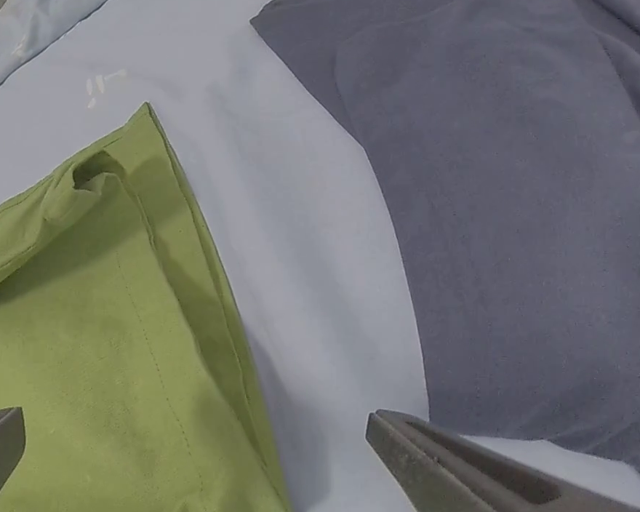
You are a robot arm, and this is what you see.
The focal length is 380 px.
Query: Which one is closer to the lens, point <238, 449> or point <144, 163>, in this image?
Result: Point <238, 449>
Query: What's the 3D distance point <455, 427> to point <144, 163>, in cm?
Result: Approximately 20.3 cm
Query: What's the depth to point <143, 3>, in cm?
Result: Approximately 33.6 cm
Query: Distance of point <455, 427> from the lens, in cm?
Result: Approximately 12.1 cm
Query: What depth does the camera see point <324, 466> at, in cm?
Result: Approximately 12.5 cm
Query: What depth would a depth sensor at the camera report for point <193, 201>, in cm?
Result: Approximately 18.5 cm
